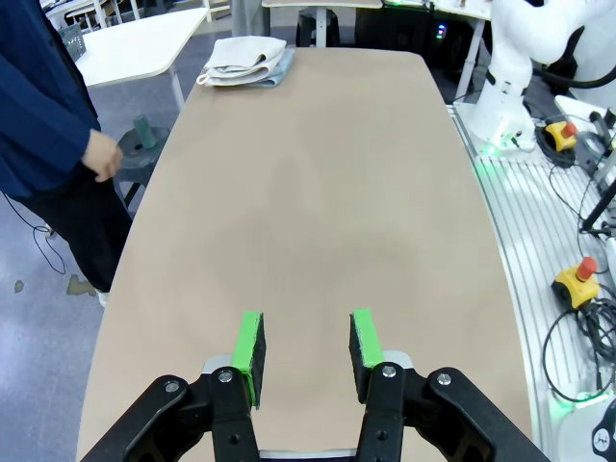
Going by depth from the camera, is the spot at (423, 31) the nearer one relative to the spot at (414, 107)? Return a boolean.
=> false
In this picture, how far from the camera is the spot at (158, 25)? I need it in m. Roughly is fine.
=> 1.13 m
How far does the camera sit from the spot at (522, 57)? I need it in m. Roughly is fine.
=> 0.64 m
Length of the straight line joining the spot at (559, 154) and the spot at (158, 25)? I need it in m. Roughly is fine.
=> 1.50 m
What is the distance between the spot at (209, 303) and the spot at (322, 133), measured point to point? I need it in m. Roughly is fine.
=> 0.39 m
Determine whether the spot at (322, 133) is located at a distance greater than 1 m from the camera. Return a boolean.
=> false
How far off is the spot at (559, 154) from whoever took this picture? I need it in m. Roughly is fine.
=> 0.82 m
Where along the depth axis is the spot at (209, 303), counting from the camera? I need it in m. Roughly is fine.
=> 0.46 m
